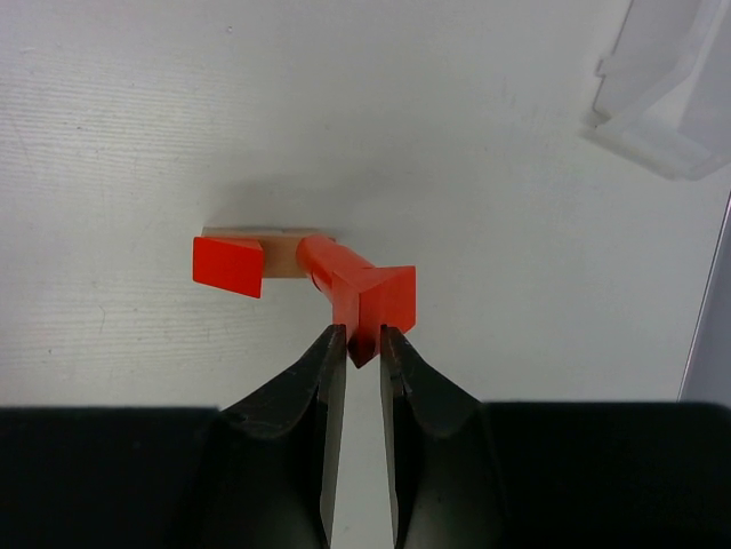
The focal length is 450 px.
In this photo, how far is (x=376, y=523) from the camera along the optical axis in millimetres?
406

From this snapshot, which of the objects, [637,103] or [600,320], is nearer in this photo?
[637,103]

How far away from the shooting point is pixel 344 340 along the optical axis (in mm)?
146

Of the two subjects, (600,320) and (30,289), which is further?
(600,320)

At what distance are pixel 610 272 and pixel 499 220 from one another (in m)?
0.138

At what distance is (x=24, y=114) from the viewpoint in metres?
0.258

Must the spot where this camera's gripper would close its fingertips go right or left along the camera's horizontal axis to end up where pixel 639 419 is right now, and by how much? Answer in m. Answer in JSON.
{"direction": "right", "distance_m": 0.020}

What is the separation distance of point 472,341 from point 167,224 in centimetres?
26.0

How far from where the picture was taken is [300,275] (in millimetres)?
267

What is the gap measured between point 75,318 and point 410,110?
10.60 inches

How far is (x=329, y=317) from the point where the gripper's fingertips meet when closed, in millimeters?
198

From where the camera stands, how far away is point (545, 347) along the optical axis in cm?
41.8

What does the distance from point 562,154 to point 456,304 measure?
154 millimetres

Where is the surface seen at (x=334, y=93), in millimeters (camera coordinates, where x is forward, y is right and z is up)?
(308, -19, 123)

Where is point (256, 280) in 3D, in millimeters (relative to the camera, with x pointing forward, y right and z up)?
(233, -54, -4)

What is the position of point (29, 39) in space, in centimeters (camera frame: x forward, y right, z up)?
(25.0, -18.7, 13.1)

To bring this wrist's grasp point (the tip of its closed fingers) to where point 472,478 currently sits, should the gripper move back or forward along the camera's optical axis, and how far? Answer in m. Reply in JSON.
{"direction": "back", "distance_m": 0.112}

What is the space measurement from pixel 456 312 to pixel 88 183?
0.283 m

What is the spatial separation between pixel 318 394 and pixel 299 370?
0.015 metres

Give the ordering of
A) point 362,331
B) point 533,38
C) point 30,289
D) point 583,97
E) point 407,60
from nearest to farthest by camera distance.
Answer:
point 362,331, point 30,289, point 407,60, point 533,38, point 583,97

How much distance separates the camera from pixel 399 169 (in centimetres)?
33.5

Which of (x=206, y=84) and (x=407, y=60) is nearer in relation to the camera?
(x=206, y=84)

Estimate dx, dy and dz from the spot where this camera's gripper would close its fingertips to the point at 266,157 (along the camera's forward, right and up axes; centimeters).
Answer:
(15.5, -6.4, 9.9)

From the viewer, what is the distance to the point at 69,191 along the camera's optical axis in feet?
0.897

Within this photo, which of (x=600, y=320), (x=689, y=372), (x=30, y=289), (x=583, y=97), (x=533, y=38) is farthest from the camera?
(x=689, y=372)

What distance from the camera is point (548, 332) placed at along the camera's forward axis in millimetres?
415

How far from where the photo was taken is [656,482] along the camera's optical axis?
3.0cm
